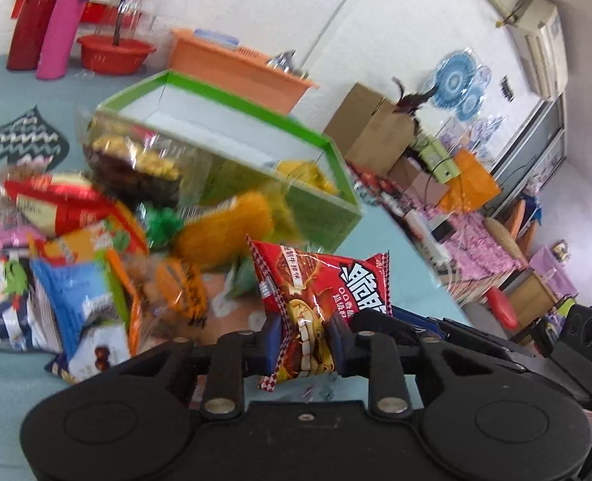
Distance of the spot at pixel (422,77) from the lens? The depth is 934 mm.
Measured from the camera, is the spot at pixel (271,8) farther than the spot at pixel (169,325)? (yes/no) yes
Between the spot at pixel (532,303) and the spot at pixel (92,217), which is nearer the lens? The closer one is the spot at pixel (92,217).
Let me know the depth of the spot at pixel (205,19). About 530 mm from the camera.
